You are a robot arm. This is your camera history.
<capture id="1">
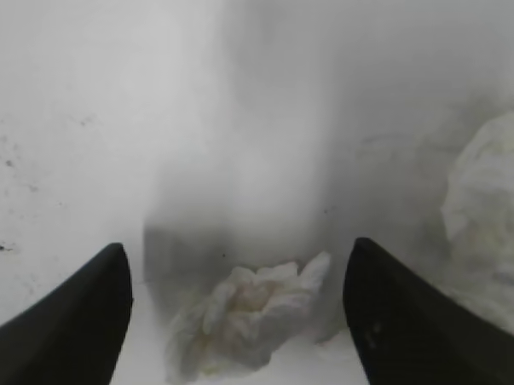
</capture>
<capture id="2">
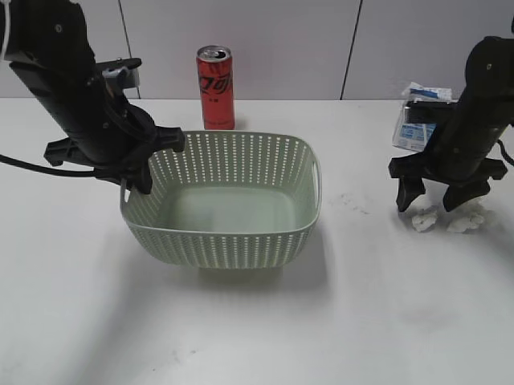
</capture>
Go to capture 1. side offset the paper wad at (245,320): 0.2 centimeters right
